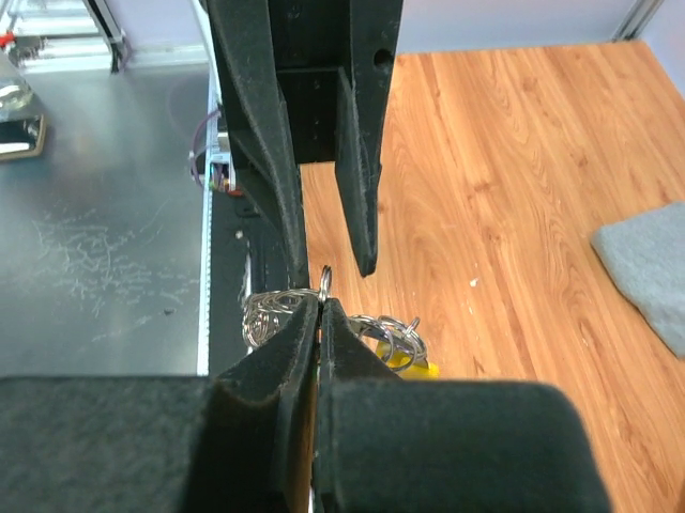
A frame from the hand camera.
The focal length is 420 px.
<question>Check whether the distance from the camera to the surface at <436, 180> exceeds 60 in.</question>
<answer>no</answer>
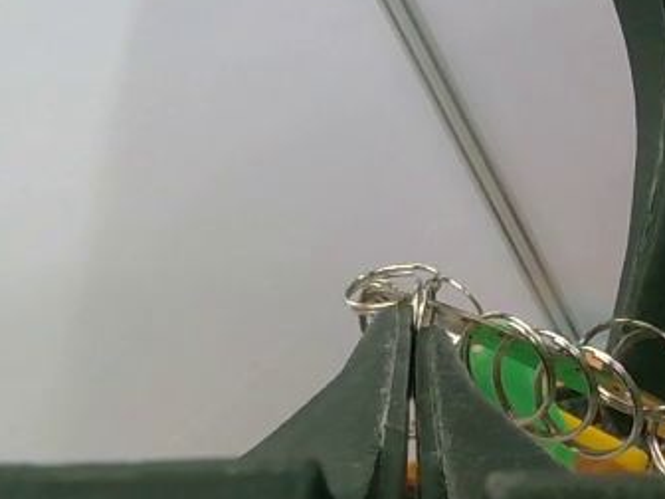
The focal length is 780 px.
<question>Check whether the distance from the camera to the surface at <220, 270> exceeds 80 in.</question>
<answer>no</answer>
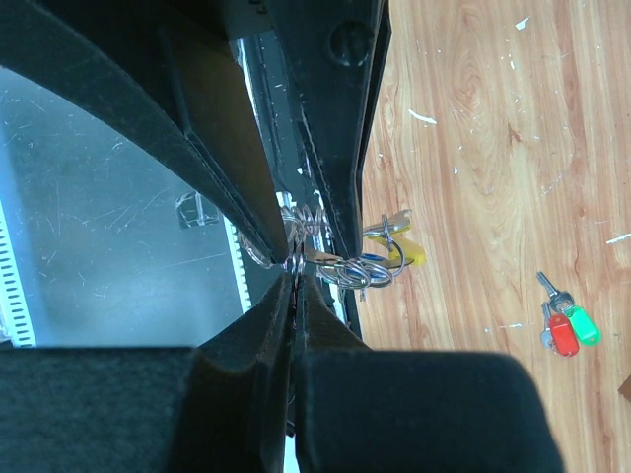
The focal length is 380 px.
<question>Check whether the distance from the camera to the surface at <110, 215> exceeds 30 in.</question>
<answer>no</answer>
